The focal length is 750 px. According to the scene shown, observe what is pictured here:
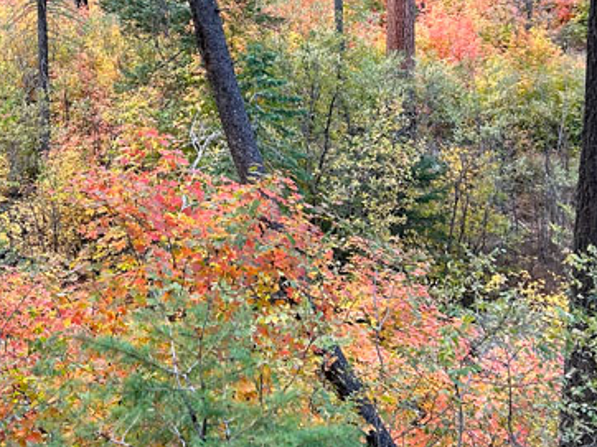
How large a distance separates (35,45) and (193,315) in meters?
14.9

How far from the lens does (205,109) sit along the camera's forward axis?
10744 millimetres

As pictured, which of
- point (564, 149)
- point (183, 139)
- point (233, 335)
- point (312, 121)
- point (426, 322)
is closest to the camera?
point (233, 335)

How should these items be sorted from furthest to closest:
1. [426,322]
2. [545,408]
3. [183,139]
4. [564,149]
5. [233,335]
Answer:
[564,149] > [183,139] > [426,322] > [545,408] > [233,335]

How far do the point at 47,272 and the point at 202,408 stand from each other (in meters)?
3.83

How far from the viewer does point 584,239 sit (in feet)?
14.7

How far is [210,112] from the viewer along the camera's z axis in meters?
10.8

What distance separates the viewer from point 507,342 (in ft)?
13.7

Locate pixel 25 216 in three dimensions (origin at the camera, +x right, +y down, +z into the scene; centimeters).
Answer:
(-355, -7, 947)

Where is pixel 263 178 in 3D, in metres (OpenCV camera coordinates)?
(-0.30, -0.37, 6.14)

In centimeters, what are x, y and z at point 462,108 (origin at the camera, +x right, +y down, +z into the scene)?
(300, -220, 1454)

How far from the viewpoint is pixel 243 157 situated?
239 inches

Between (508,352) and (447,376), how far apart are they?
0.33 metres

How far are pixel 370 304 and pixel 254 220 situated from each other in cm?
136

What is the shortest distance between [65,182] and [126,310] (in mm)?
5711

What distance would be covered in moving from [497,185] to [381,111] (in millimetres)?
3277

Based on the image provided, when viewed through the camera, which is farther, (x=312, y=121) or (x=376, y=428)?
(x=312, y=121)

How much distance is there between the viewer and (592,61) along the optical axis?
4327 millimetres

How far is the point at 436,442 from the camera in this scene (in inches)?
179

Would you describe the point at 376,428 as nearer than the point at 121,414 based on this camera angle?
No

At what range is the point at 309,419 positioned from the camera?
322 centimetres

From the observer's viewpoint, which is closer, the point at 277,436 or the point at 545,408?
the point at 277,436

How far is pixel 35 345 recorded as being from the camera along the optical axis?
4.04 metres
